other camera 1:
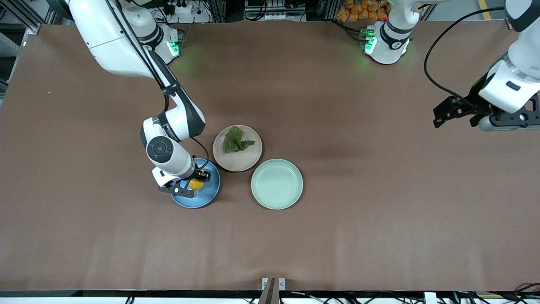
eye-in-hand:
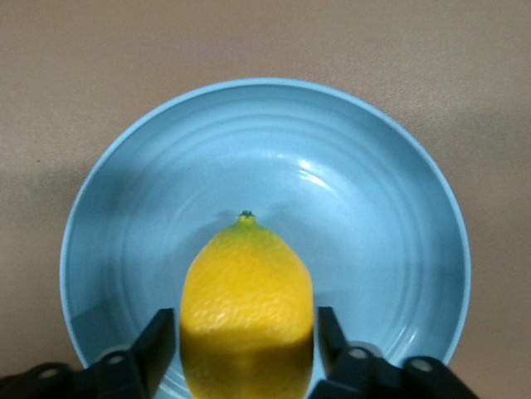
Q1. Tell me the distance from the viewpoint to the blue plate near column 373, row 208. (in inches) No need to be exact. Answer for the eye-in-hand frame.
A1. 7 inches.

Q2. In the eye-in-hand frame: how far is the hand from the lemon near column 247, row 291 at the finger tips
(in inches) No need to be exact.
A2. 2 inches.

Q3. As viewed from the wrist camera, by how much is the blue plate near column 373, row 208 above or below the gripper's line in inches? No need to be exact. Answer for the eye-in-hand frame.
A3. 2 inches up.

